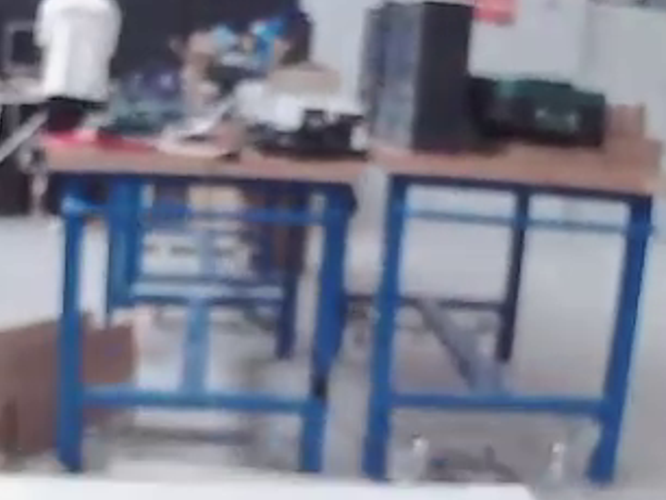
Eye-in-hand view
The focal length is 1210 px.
1. depth from camera for point (x=64, y=335)
Use meters. Leave out the unit.
3.21
2. depth from camera for point (x=614, y=433)
Use meters. Leave out the unit.
3.53
3. depth from camera for point (x=462, y=216)
Use meters. Leave out the unit.
3.04
4. depth from camera for point (x=392, y=266)
Use meters. Leave out the unit.
3.22
5. depth from camera for point (x=549, y=290)
Use meters. Leave out the unit.
6.05
6. depth from camera for point (x=210, y=72)
Use meters. Leave out the unit.
3.44
